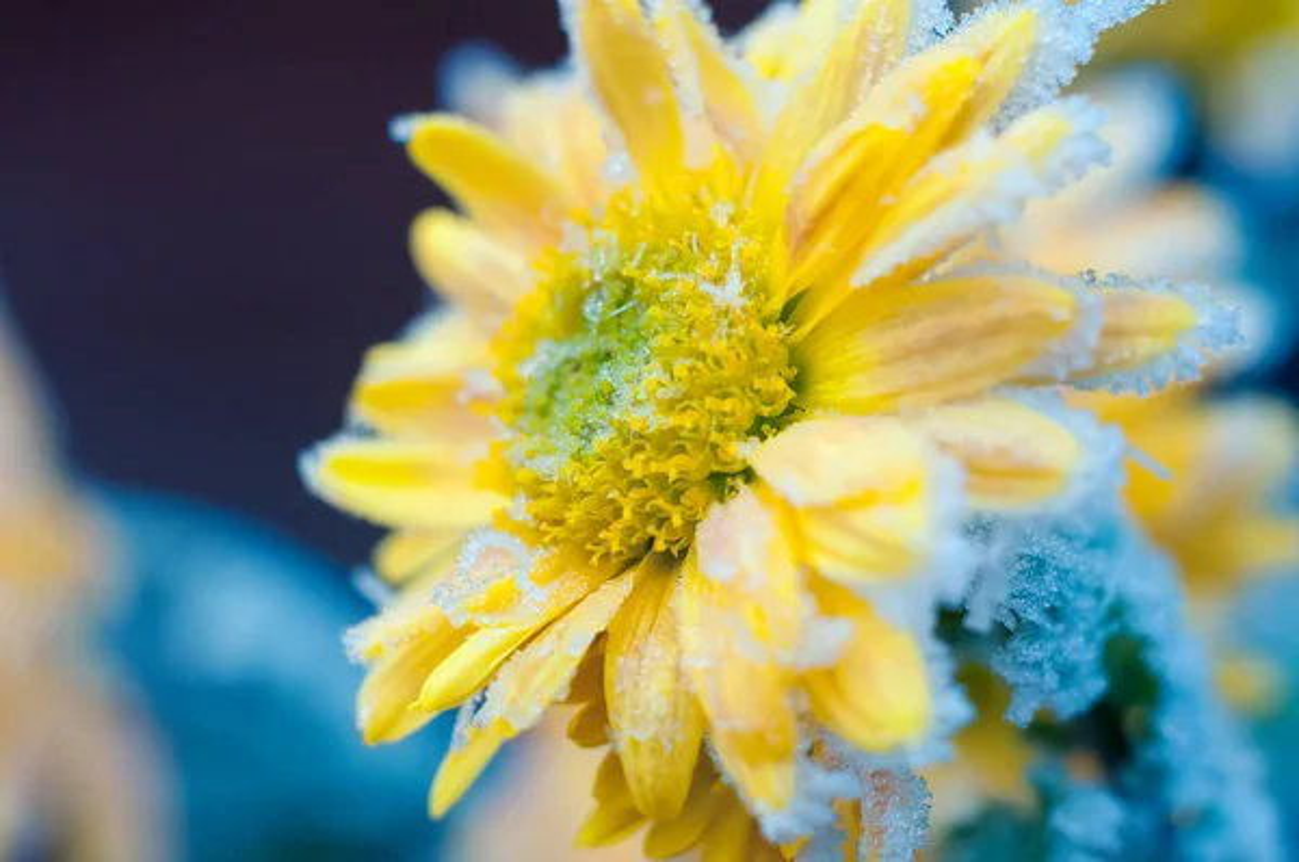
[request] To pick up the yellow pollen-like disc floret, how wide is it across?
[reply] 1.7 cm
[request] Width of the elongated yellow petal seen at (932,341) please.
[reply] 0.5 cm
